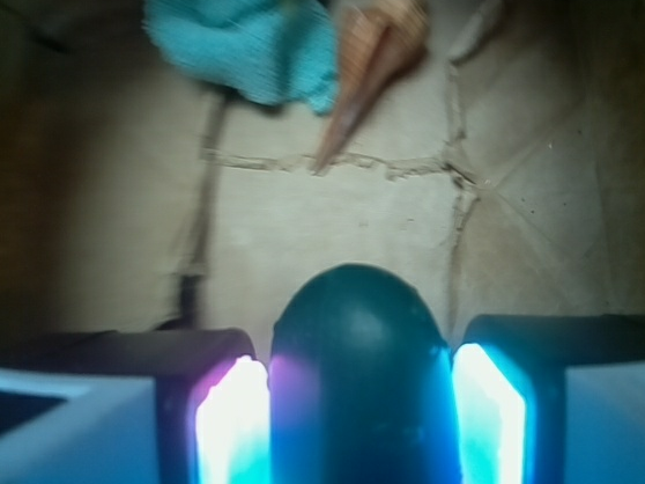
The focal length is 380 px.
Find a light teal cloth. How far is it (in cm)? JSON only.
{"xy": [246, 28], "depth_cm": 14.6}
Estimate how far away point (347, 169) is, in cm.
15.4
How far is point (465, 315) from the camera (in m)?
0.138
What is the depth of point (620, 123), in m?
0.138
